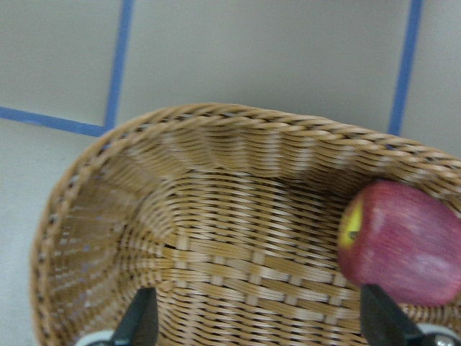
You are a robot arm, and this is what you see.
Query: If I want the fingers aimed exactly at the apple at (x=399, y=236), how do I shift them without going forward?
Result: 9.6 cm to the right, then 1.1 cm up
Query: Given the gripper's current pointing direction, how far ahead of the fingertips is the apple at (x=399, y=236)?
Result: approximately 5.8 cm
